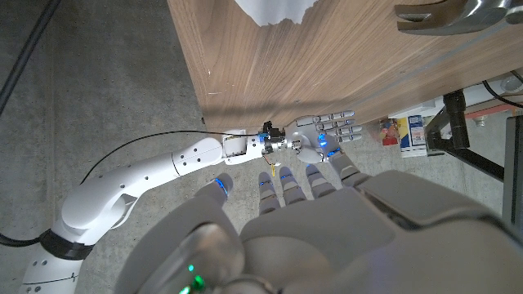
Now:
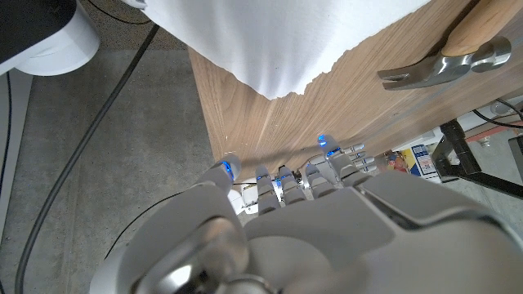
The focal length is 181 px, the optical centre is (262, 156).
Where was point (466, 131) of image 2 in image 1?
[467, 106]
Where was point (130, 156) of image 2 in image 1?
[110, 88]
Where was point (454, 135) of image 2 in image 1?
[455, 107]
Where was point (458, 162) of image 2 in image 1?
[449, 136]
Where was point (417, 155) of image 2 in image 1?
[411, 125]
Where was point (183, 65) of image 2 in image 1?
out of view
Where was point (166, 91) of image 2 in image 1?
[150, 15]
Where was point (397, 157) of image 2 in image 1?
[391, 125]
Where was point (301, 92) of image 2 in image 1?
[299, 21]
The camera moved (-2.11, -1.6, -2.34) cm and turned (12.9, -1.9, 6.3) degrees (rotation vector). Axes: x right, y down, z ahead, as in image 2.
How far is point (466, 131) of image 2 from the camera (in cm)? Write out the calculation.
Same point in image 1: (467, 106)
Lens distortion: small
Without the rotation = (467, 106) rotated by (-12.9, 1.9, -6.3) degrees = (466, 125)
Disparity in y = 125 − 131 = -6 px, too small to triangulate
Depth by eye ≈ 91.8 cm
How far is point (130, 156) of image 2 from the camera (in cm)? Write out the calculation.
Same point in image 1: (110, 88)
Lens distortion: small, but non-square pixels can throw off triangulation
Depth by eye ≈ 91.6 cm
